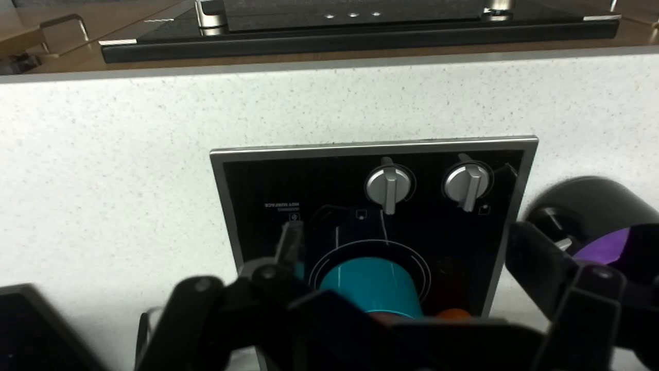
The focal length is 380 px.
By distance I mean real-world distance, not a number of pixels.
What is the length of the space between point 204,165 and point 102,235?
15.1cm

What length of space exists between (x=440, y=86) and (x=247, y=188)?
20.1 cm

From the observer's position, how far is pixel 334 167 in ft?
1.175

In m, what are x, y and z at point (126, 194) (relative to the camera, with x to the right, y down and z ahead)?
(-0.205, 0.007, 0.380)

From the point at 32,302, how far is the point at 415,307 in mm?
437

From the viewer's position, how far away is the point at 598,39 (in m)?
0.430

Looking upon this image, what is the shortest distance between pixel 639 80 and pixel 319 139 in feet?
0.914

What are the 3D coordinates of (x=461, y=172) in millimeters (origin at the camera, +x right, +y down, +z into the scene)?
(123, -14, 355)

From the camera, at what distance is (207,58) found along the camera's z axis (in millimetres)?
457

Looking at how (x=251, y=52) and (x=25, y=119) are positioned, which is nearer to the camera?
(x=25, y=119)

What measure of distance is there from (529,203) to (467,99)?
14.0 centimetres

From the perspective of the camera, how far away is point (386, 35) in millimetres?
440

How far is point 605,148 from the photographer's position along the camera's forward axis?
356 millimetres

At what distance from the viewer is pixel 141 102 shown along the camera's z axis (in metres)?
0.332

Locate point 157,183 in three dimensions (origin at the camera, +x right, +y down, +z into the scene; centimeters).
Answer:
(-17.1, -0.4, 37.3)

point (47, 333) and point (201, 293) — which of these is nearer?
point (201, 293)

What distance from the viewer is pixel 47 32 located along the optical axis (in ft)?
1.838

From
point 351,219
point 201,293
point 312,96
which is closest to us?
point 201,293

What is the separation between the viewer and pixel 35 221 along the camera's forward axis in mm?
402

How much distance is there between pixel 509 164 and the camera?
0.358 meters

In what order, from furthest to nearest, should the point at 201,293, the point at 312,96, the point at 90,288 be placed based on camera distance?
the point at 90,288 > the point at 312,96 > the point at 201,293

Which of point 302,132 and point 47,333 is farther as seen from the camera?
point 47,333

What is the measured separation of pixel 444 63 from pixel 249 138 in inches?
7.19
